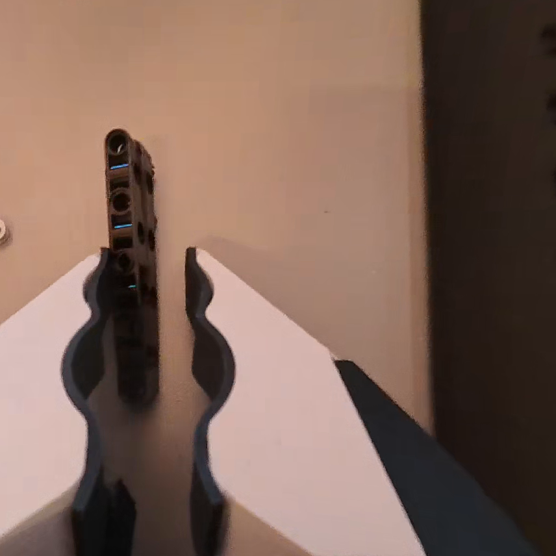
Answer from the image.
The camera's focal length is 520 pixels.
Tell me the depth offset from the spot at column 295, row 411 to the long black holed beam @ column 128, row 228.

1.9 inches

For this image, is the camera closer to the spot at column 230, row 493 or not, when compared with the spot at column 15, row 32? Write 1 for yes and 0 for no.

1

Report the depth value at the spot at column 328, row 186.

6.6 inches

